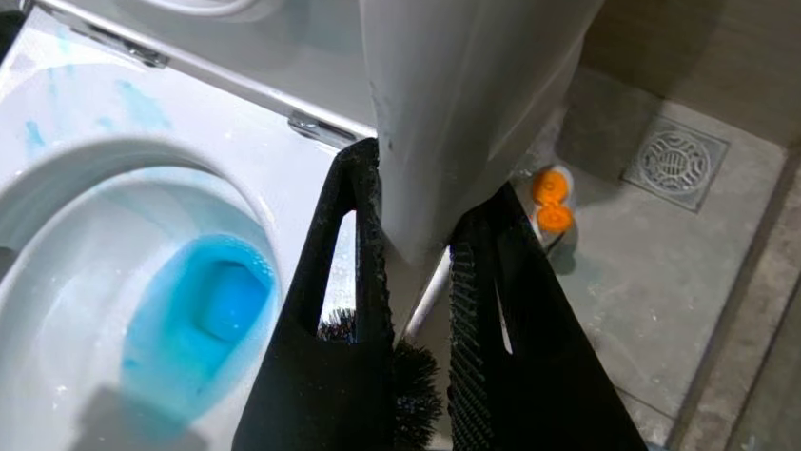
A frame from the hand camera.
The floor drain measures 9.5 cm across.
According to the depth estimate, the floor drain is 78.3 cm from the camera.
